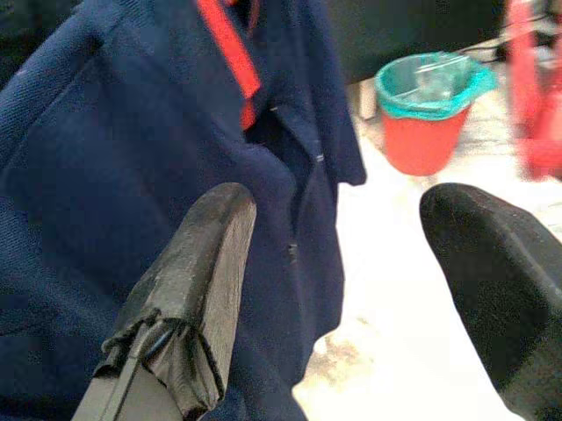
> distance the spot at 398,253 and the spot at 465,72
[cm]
Roughly 46.0 centimetres.
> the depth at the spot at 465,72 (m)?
The camera is 0.839 metres from the spot at 465,72.
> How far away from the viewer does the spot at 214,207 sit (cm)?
Estimated at 7.9 centimetres.
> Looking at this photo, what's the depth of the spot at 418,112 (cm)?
It's 82.0 centimetres away.
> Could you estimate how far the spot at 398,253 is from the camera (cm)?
The depth is 83.9 centimetres.
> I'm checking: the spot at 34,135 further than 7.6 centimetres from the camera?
yes
